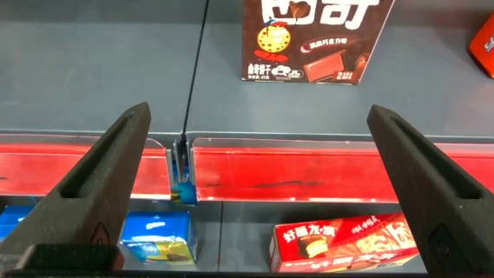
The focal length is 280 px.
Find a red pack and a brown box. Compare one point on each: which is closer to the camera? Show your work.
Red pack: pixel (345, 239), depth ≈ 48.6 cm
Brown box: pixel (317, 22), depth ≈ 21.1 cm
Depths: 21.1 < 48.6
Answer: brown box
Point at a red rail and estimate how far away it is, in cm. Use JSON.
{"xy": [312, 174], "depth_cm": 22.5}
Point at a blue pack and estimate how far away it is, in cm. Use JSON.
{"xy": [160, 234], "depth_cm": 48.4}
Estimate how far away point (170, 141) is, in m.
0.211
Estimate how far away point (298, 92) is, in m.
0.242
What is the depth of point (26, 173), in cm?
22.7
